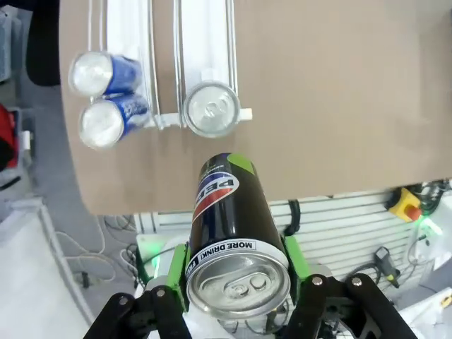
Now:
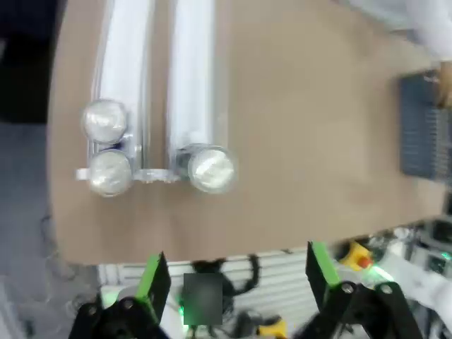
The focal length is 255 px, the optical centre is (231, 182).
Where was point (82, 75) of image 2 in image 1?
[86, 32]
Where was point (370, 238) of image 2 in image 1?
[423, 187]
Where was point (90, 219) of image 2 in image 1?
[110, 171]
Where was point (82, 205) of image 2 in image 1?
[102, 158]
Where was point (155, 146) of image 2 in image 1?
[167, 90]
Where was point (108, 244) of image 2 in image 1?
[131, 194]
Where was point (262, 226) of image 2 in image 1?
[295, 170]
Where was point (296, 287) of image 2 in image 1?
[340, 235]
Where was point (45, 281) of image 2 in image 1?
[99, 232]
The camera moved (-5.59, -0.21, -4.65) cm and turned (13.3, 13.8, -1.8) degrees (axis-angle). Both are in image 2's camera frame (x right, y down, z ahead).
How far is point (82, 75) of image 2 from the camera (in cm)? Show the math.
Match in image 1: (86, 32)
Lens distortion: too large to triangulate
Depth ≈ 34.2 cm
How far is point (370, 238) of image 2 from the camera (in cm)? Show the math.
Match in image 1: (423, 187)
Lens distortion: too large to triangulate
Depth ≈ 78.0 cm
